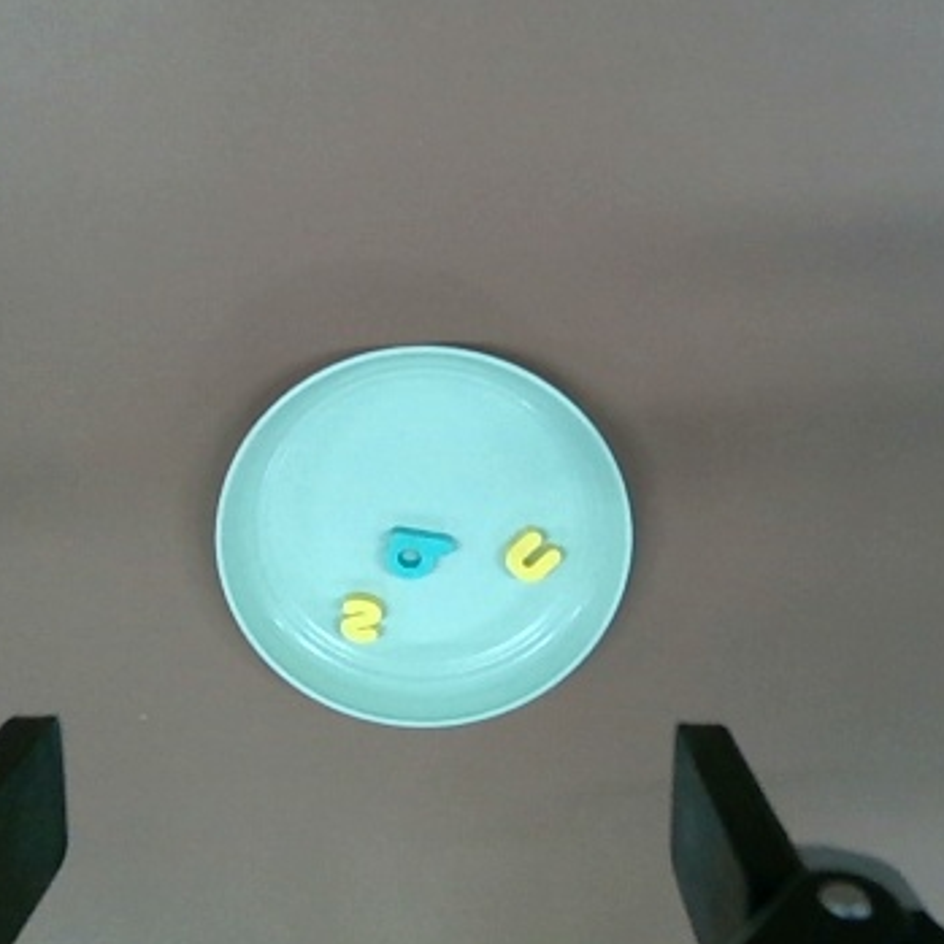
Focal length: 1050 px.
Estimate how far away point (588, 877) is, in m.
0.582
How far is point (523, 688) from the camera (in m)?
0.523
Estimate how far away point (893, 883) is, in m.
0.585
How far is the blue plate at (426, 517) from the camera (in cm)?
50.0
